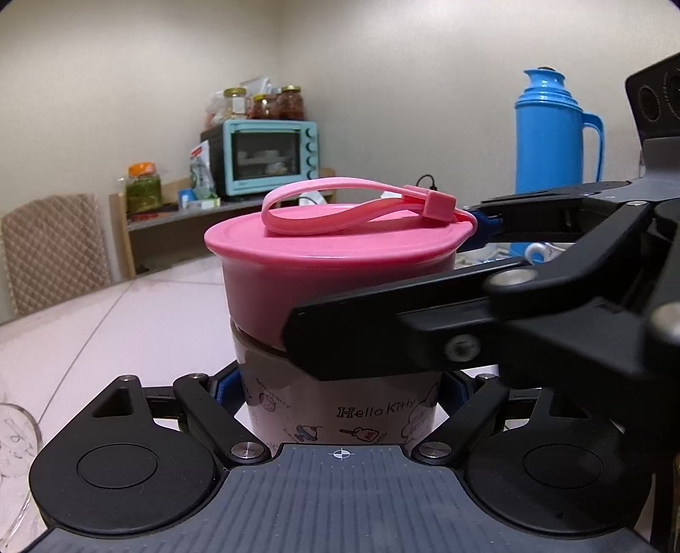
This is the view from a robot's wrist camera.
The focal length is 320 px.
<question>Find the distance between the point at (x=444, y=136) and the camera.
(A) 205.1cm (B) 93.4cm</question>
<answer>(B)</answer>
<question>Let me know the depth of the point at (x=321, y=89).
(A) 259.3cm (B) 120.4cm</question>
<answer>(B)</answer>
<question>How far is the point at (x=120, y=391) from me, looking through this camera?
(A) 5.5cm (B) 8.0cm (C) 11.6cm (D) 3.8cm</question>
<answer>(B)</answer>
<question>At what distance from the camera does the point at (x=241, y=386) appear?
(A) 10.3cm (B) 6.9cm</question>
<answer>(A)</answer>
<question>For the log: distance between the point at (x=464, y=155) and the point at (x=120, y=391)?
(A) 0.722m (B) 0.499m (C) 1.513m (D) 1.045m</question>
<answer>(D)</answer>
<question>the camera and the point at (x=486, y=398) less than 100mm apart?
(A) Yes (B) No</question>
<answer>(A)</answer>
